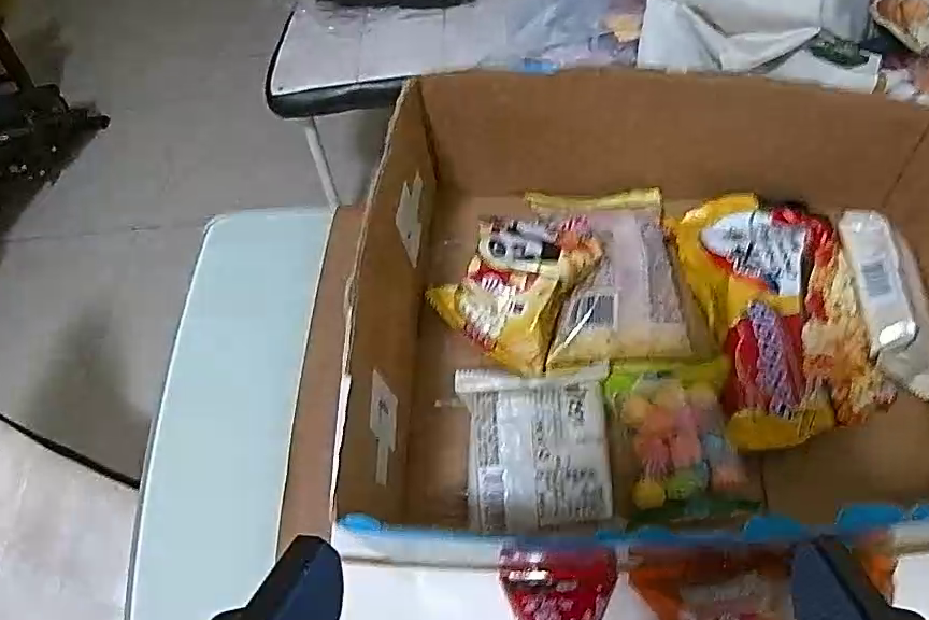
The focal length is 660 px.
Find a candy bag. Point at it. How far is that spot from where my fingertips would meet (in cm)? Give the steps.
Where the fingertips would meet: pixel (562, 530), depth ~ 13.1 cm
Candy bag: pixel (526, 263), depth ~ 35.9 cm
Ahead = object depth - fingertip depth = 35.9 - 13.1 = 22.8 cm
Right of the fingertips ~ -2.0 cm
Down from the fingertips ~ -8.6 cm
Straight-line distance = sqrt(ahead**2 + right**2 + down**2) = sqrt(22.8**2 + (-2.0)**2 + (-8.6)**2) = 24.4 cm
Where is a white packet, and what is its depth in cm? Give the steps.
Pixel: (538, 433)
Opposite edges: (469, 452), (608, 446)
Apparent size = sqrt((608 - 469)**2 + (452 - 446)**2) = 139 px
Real size ~ 7.1 cm
Distance = focal length * real size / apparent size = 660 * 7.1 / 139 = 33.7 cm
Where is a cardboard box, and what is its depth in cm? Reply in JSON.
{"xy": [472, 141], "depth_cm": 38.7}
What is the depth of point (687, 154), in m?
0.40
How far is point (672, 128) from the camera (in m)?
0.38
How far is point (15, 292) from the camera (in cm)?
121.3
